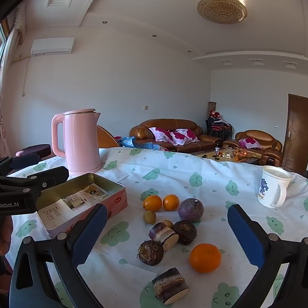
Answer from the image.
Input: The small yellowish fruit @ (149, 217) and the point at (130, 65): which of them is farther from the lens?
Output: point at (130, 65)
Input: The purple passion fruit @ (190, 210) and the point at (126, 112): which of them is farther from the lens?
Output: point at (126, 112)
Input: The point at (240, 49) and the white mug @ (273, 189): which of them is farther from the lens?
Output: point at (240, 49)
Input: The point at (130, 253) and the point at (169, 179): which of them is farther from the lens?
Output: point at (169, 179)
